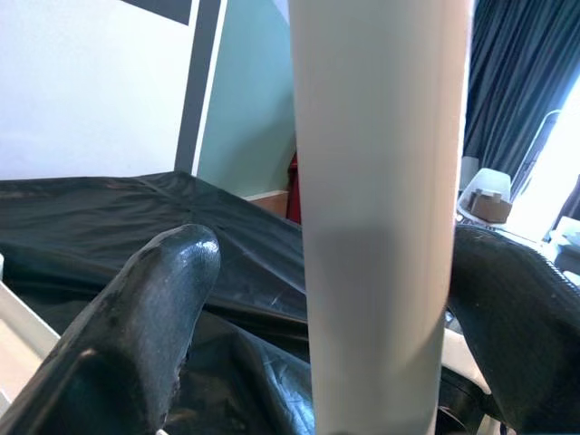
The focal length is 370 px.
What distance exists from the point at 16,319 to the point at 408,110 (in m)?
0.388

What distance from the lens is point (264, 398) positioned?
0.334 meters

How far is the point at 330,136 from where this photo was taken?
67 millimetres

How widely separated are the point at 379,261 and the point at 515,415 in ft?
0.125

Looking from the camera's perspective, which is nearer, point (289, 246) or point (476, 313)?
point (476, 313)

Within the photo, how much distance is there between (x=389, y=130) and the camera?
0.207ft

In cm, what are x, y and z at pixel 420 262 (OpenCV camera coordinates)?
(2.4, 0.9, 7.0)

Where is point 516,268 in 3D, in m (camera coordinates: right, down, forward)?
(0.044, 0.010, 0.071)

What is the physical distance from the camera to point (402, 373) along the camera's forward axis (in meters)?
0.079

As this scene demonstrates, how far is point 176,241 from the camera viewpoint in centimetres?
8.3

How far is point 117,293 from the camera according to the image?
2.46 inches

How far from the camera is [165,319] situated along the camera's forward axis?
2.64 inches

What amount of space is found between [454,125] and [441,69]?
0.41 inches

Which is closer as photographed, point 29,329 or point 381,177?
point 381,177

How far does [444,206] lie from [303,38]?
40 millimetres

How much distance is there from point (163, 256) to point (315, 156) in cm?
3.7

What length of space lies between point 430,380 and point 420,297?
25 millimetres

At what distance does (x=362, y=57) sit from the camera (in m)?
0.060

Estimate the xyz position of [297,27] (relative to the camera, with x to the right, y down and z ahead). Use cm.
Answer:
(0.1, -3.4, 6.4)

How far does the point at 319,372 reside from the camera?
0.283 ft

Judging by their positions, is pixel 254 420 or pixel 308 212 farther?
pixel 254 420

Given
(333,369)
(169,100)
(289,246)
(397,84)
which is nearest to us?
(397,84)

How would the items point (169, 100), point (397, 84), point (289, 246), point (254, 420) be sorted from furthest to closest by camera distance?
point (169, 100)
point (289, 246)
point (254, 420)
point (397, 84)
